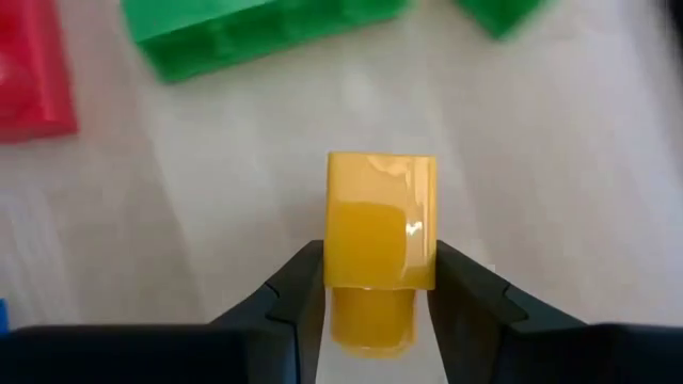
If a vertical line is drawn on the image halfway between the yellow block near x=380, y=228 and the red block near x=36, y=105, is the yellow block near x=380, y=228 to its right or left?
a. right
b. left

a. right

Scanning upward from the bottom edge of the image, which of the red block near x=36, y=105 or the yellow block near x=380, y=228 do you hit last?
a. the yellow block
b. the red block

b. the red block

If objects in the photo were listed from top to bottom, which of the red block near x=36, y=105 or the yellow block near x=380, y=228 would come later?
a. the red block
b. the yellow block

b. the yellow block

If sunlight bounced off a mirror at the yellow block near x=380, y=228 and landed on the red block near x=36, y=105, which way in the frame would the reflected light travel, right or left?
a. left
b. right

a. left

